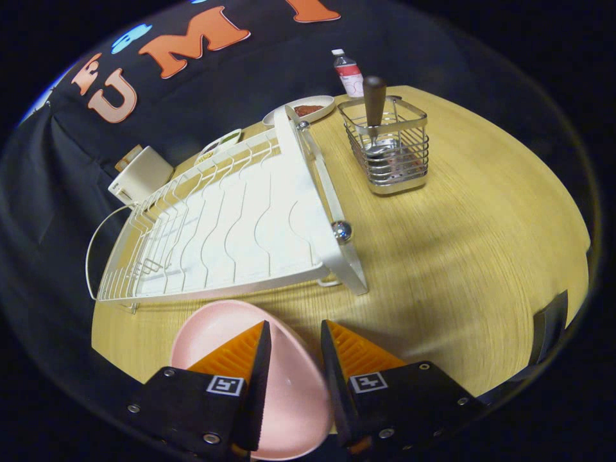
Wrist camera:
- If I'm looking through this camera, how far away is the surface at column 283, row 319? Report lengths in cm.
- It's about 16.2 cm away.
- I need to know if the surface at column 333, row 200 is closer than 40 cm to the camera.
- Yes.
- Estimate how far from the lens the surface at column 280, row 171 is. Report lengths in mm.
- 293 mm or so.
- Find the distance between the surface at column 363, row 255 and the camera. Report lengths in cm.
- Roughly 17.4 cm from the viewpoint.
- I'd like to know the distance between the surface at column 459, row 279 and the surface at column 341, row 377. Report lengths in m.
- They're about 0.124 m apart.
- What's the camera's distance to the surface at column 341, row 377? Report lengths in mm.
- Around 68 mm.
